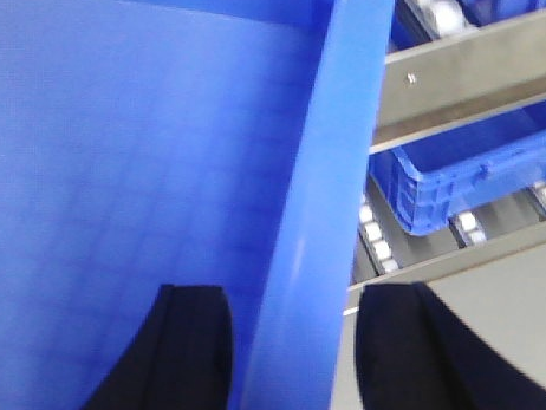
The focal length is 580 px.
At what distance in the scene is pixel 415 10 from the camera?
46.2 centimetres

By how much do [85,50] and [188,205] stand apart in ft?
0.40

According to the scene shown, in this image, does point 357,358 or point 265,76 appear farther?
point 265,76

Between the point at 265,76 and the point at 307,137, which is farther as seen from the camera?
the point at 265,76

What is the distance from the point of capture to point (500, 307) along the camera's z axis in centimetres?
106.0

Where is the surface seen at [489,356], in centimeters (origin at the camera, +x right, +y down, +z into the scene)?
(3.1, 2.2, 8.6)

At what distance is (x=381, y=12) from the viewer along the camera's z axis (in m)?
0.18

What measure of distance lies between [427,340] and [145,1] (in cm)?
32.1

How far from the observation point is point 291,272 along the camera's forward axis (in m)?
0.12

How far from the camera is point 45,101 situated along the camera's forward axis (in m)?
0.34

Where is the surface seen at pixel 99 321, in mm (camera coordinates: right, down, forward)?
(-79, 53, 276)

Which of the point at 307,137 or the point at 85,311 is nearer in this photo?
the point at 307,137

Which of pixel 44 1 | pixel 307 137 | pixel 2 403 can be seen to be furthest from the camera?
pixel 44 1

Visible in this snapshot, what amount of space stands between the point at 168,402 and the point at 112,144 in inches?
10.21

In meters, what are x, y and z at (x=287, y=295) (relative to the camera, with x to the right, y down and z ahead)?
(0.003, 0.018, 0.120)

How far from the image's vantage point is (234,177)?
12.20 inches

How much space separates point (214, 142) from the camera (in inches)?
12.64

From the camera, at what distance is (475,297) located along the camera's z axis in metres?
1.08

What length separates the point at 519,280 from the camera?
3.257 ft

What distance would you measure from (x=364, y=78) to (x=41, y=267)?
195 millimetres

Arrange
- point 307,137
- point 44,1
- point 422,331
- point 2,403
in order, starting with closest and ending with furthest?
point 422,331
point 307,137
point 2,403
point 44,1

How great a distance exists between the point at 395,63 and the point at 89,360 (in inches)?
10.77

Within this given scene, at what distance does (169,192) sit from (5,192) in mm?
81
